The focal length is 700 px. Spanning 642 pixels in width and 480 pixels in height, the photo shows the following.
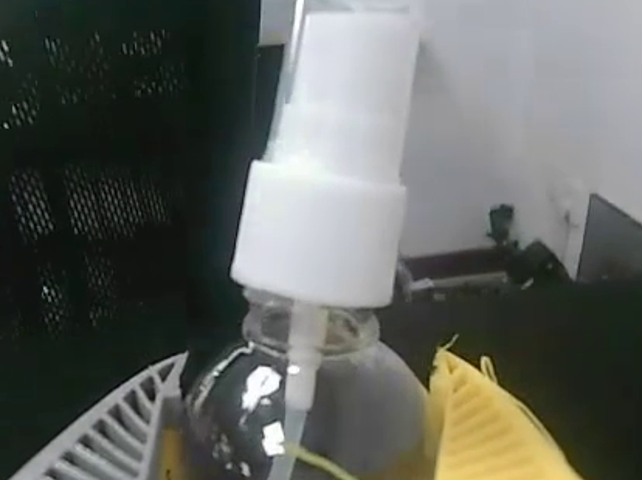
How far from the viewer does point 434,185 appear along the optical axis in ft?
5.333

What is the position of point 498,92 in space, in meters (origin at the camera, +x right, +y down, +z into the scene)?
(0.379, -0.316, 1.530)

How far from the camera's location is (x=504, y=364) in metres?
0.334

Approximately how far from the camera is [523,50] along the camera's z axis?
1.490 m

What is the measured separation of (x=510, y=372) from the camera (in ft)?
1.079

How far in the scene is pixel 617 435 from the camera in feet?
0.951

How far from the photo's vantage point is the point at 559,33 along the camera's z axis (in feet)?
4.574

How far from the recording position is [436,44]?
4.957 ft

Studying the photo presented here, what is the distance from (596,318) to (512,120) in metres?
1.248

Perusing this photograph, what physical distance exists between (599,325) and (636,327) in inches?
0.68

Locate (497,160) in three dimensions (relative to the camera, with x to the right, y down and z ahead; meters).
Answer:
(0.390, -0.177, 1.585)

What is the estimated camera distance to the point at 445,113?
5.128 feet

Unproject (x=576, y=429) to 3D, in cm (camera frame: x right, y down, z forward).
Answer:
(10.4, 7.8, 29.3)

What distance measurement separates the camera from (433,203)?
1644 millimetres
